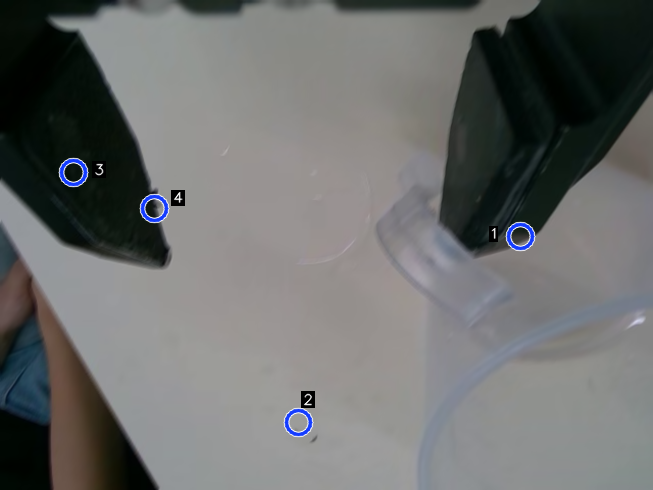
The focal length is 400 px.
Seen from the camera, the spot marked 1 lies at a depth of 7.1 centimeters.
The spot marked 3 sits 6.6 centimeters from the camera.
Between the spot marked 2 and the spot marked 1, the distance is 21.1 centimeters.
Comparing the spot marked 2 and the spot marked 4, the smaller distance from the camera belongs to the spot marked 4.
